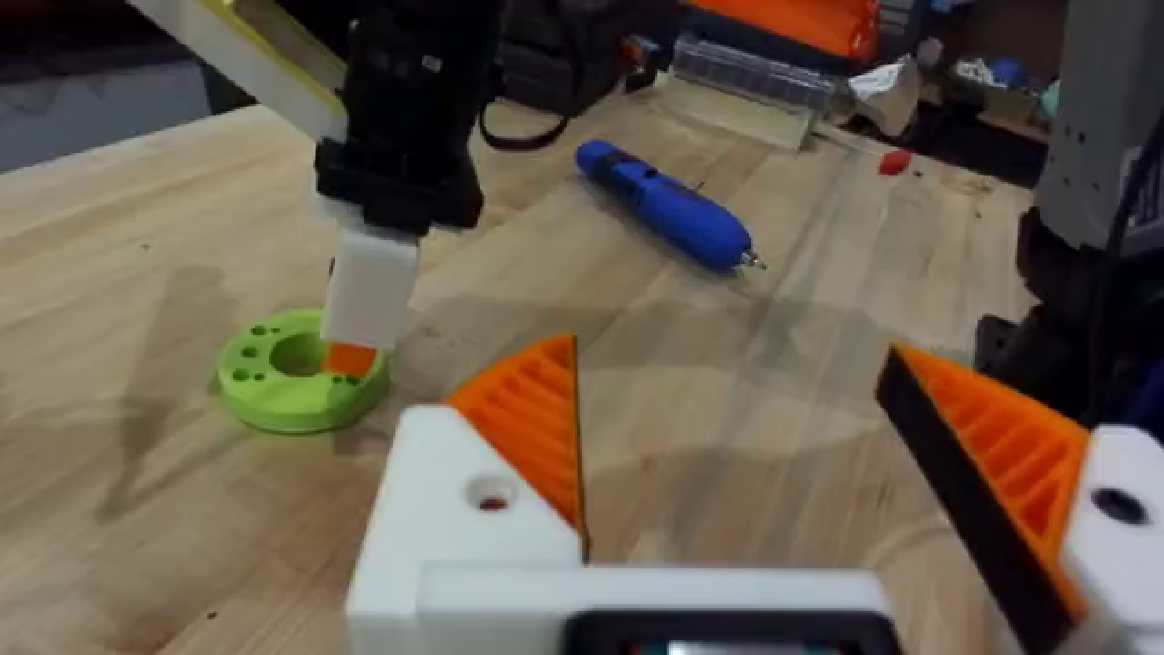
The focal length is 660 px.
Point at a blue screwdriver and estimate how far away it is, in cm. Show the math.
Location: (701, 228)
Endpoints: (657, 229), (685, 187)
Size in the image = sqrt((685 - 657)^2 + (229 - 187)^2) = 50 px
True size: about 4.3 cm
Distance = focal length * true size / size in the image = 660 * 4.3 / 50 = 56.8 cm
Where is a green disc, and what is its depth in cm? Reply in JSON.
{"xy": [288, 399], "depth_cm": 34.6}
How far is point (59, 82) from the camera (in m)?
1.23
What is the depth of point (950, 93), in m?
1.58
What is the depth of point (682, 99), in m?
0.84
